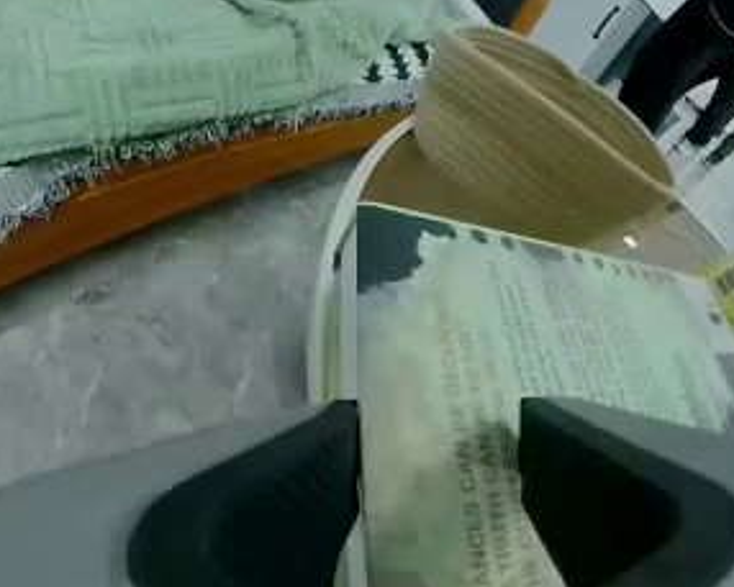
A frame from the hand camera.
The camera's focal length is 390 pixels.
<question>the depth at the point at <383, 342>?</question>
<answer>About 10.9cm from the camera.</answer>
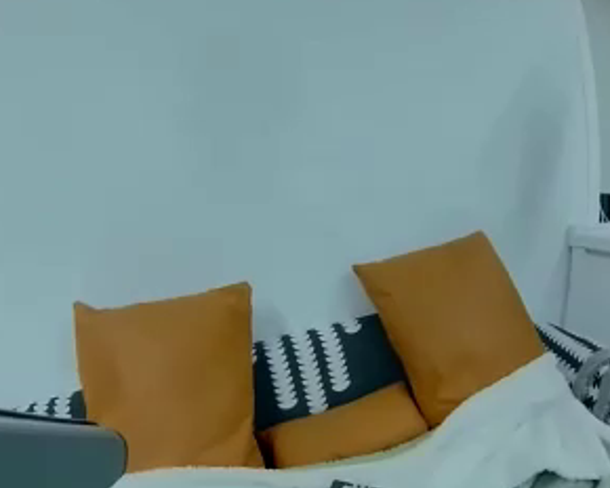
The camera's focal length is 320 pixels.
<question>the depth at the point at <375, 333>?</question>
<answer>About 73.9cm from the camera.</answer>
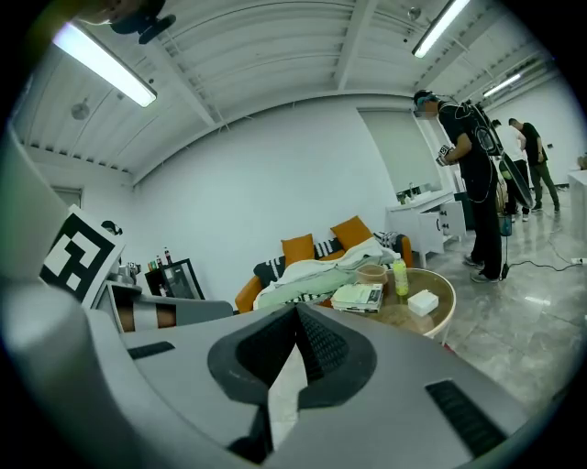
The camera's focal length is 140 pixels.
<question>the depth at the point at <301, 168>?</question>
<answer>About 169.2cm from the camera.</answer>
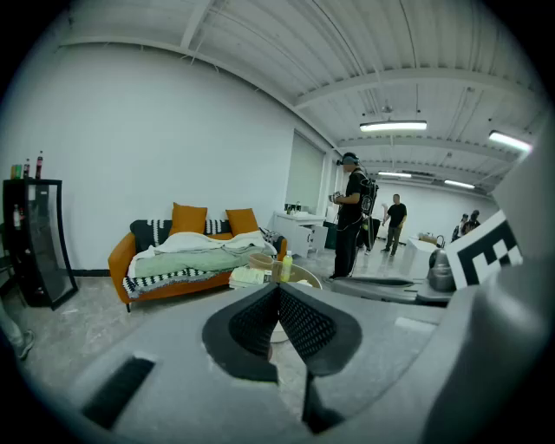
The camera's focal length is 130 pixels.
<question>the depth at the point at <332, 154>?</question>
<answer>About 344.1cm from the camera.</answer>
